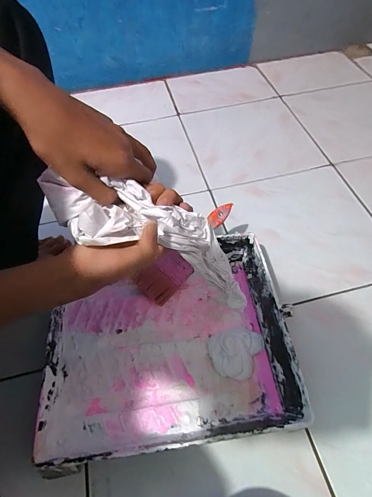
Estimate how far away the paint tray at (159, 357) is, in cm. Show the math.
Edges: (33, 445), (306, 388)
Physical size ≈ 43.7 cm
Apparent size = √((306 - 33)² + (445 - 388)²) = 279 px
Focal length ≈ 290 px
Depth = focal length · physical size / apparent size = 290 · 43.7 / 279 = 45.4 cm
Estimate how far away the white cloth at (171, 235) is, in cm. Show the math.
Edges: (39, 186), (230, 265)
Physical size ≈ 23.1 cm
Apparent size = √((230 - 39)² + (265 - 186)²) = 207 px
Depth = focal length · physical size / apparent size = 290 · 23.1 / 207 = 32.4 cm
